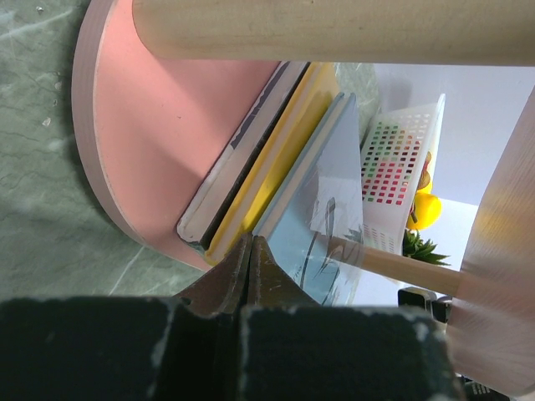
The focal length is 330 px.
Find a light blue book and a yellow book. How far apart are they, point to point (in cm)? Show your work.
Light blue book: pixel (314, 208), depth ≈ 20.8 cm
Yellow book: pixel (314, 93), depth ≈ 19.9 cm
Offset across the image ≈ 7.0 cm
Depth offset = 20.8 − 19.9 = 0.9 cm
Total distance = √(offset across the image² + depth offset²) = √(7.0² + 0.9²) = 7.1 cm
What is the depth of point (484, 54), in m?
0.076
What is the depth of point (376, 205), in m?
0.469
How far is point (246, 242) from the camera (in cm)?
12.9
